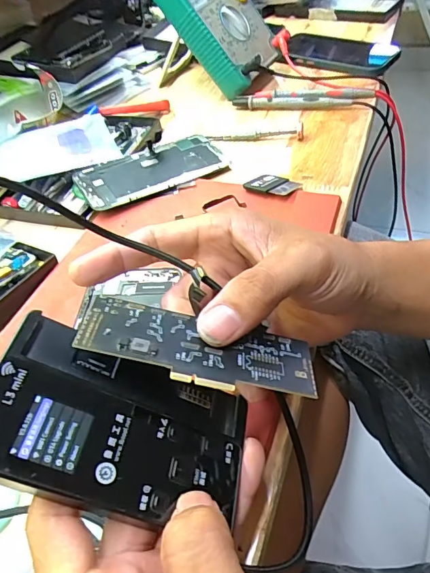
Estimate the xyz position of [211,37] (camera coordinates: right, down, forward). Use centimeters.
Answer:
(-0.4, -27.0, 46.9)

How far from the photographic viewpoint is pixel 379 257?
240 millimetres

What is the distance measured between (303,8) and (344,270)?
0.670m

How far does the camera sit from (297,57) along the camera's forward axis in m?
0.553

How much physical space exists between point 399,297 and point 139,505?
17.6 centimetres

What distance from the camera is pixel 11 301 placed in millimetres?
307

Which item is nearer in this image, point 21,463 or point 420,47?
point 21,463

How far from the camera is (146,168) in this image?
40.9 centimetres

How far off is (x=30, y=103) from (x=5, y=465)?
48.2 centimetres

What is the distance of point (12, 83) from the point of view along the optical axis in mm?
516

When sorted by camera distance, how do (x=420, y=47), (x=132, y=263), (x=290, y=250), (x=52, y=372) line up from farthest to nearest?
(x=420, y=47) → (x=132, y=263) → (x=290, y=250) → (x=52, y=372)

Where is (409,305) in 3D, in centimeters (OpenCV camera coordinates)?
(11.4, 1.1, 25.3)

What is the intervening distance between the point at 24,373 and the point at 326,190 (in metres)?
0.293

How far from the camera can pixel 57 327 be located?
7.25 inches

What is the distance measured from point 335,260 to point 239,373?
7.3cm

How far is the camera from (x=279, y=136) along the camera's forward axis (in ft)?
1.435

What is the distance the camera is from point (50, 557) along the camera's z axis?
0.142 m

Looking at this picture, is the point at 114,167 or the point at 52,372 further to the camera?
the point at 114,167

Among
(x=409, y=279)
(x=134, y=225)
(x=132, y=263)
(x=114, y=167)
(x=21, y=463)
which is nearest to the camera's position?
(x=21, y=463)

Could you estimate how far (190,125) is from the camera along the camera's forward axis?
0.538 meters

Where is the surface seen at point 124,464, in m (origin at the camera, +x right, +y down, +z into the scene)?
(-0.034, 0.067, 0.163)

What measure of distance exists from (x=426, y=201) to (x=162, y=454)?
170.4 centimetres
